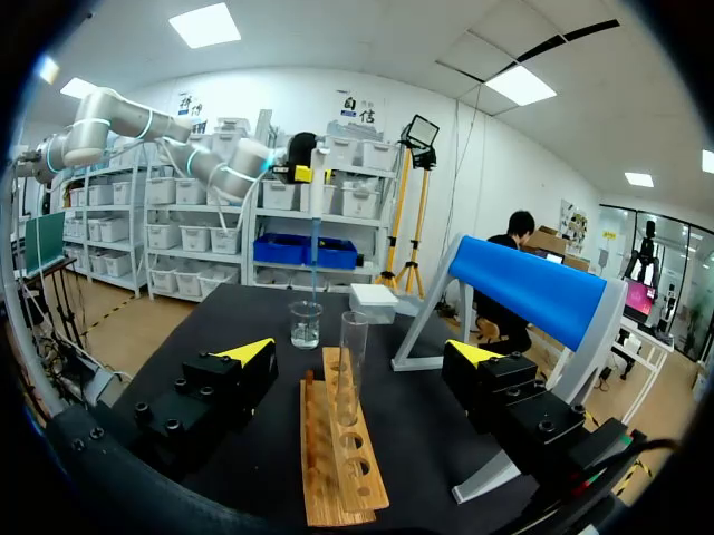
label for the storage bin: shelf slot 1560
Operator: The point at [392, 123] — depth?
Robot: 2.215 m
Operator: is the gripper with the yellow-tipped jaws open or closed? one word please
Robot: open
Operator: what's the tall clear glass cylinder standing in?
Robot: the wooden rack
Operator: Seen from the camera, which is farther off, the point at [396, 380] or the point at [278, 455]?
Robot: the point at [396, 380]
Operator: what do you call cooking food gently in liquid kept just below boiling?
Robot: simmering
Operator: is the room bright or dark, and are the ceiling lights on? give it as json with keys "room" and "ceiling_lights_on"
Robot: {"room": "bright", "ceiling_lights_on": true}
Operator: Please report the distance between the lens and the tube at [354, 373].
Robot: 0.185 m
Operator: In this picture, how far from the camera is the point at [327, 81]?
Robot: 1.986 m
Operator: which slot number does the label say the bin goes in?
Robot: slot 1560
